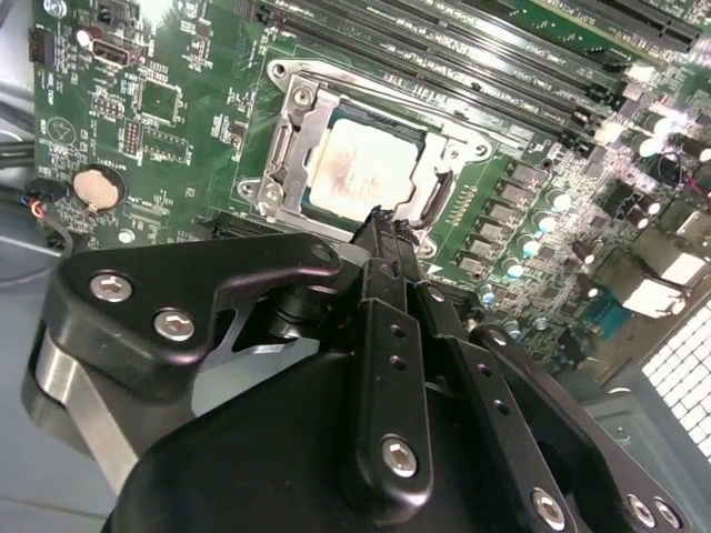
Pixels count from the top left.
sensor-to-thin silvery square cpu cover seen at (298, 134) distance = 18.8 cm
camera range gap point (321, 229) over point (613, 483) = 13.7 cm
the small flat square cpu seen at (356, 167) depth (from camera) = 19.4 cm
point (563, 127) distance from lens = 18.9 cm
point (698, 185) camera depth = 19.7 cm
